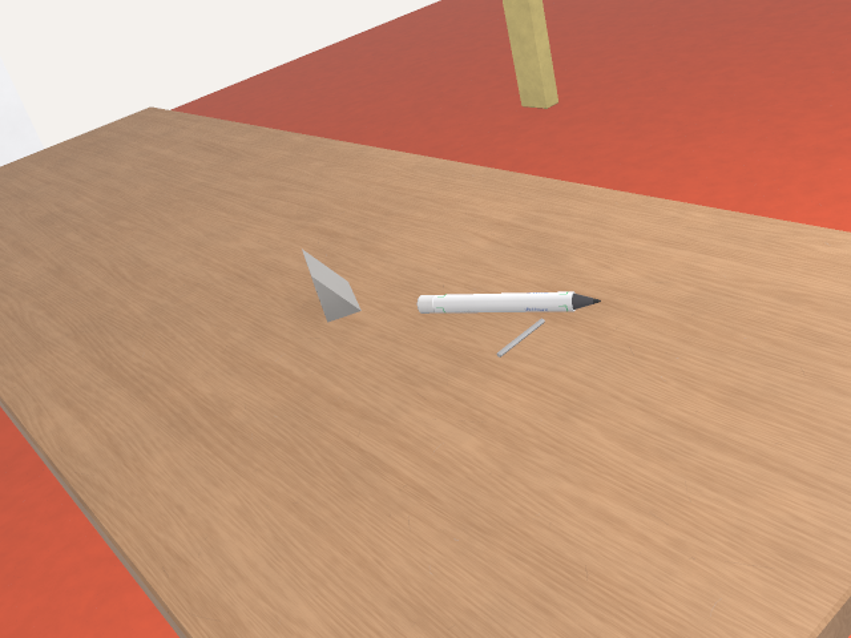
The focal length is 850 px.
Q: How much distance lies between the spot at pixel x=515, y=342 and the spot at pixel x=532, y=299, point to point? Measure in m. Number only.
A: 0.044
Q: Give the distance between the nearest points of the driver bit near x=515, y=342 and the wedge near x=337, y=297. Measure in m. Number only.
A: 0.154
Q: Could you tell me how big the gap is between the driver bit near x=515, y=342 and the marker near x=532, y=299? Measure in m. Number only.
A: 0.010
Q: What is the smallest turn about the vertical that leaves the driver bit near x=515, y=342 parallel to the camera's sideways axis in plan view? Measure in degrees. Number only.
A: 44
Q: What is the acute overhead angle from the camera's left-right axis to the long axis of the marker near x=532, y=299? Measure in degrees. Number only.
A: 21
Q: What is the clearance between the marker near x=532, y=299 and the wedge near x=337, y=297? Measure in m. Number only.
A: 0.058
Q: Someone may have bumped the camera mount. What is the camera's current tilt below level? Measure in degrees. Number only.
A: 29
